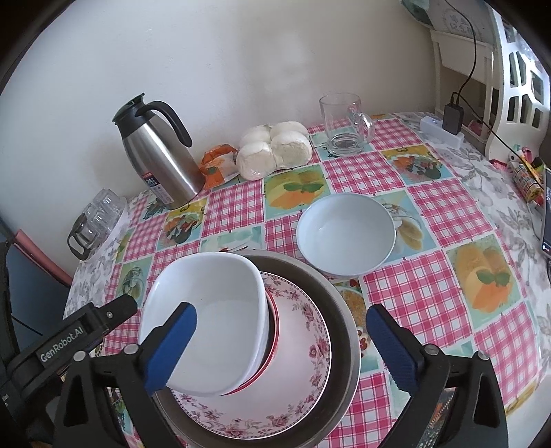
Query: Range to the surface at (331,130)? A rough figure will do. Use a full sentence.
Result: The camera is separated from the surface at (331,130) by 36cm.
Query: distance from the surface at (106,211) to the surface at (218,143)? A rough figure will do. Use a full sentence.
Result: The surface at (106,211) and the surface at (218,143) sit about 42cm from each other.
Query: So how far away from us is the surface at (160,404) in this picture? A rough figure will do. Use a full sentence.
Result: The distance between the lens and the surface at (160,404) is 15cm.
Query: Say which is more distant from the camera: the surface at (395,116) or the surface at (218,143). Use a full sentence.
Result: Ranking the surface at (395,116) and the surface at (218,143) by depth, the farther comes out as the surface at (218,143).
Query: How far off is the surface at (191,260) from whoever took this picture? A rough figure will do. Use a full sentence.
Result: The surface at (191,260) lies at roughly 17cm from the camera.
